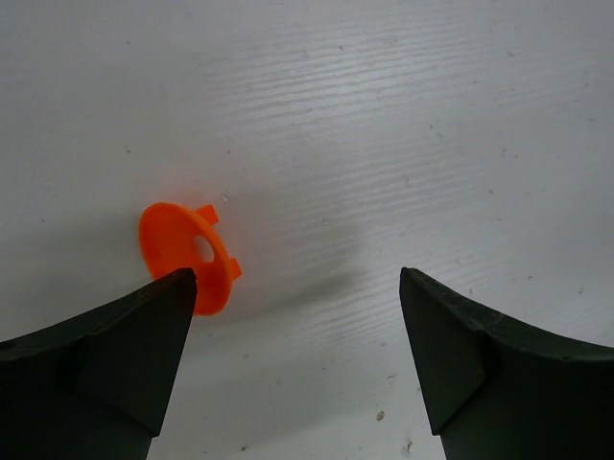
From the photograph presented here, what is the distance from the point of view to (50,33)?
13.5 cm

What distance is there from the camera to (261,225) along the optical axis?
0.163 metres

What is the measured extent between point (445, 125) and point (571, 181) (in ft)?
0.253

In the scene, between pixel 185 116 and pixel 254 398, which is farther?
pixel 254 398

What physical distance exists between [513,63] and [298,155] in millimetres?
109

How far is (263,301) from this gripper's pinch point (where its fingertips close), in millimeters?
28

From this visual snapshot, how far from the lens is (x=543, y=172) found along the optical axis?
185 mm

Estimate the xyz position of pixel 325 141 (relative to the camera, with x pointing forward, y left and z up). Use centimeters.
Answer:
(16.2, -0.7, 4.1)

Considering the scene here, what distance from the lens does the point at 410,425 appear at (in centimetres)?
19.8

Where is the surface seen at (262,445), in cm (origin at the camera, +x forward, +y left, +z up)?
(18.3, 2.3, -10.3)

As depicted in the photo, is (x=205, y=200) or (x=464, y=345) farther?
(x=205, y=200)

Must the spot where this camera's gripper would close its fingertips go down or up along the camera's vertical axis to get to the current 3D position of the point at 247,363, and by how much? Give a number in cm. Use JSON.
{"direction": "down", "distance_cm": 4.3}

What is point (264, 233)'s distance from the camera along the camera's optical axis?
164 mm

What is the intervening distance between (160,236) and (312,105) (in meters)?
0.083

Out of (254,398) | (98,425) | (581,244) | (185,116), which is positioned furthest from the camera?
(581,244)

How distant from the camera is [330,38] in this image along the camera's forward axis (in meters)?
0.154

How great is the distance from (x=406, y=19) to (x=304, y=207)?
0.091m

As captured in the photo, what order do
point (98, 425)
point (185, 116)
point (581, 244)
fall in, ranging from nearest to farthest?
1. point (98, 425)
2. point (185, 116)
3. point (581, 244)

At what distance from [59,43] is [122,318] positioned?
0.110 meters

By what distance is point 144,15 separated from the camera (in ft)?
0.460

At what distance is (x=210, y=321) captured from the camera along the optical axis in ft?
0.546

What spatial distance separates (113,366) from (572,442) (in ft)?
0.305

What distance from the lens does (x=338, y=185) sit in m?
0.166

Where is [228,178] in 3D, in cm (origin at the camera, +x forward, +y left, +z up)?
(15.7, 3.4, 2.4)

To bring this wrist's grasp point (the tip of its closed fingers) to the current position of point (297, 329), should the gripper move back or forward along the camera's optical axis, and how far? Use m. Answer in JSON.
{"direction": "forward", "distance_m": 0.026}

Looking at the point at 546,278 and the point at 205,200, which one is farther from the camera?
the point at 546,278

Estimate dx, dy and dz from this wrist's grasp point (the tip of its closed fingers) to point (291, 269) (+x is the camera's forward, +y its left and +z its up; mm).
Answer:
(20, 3, 1)
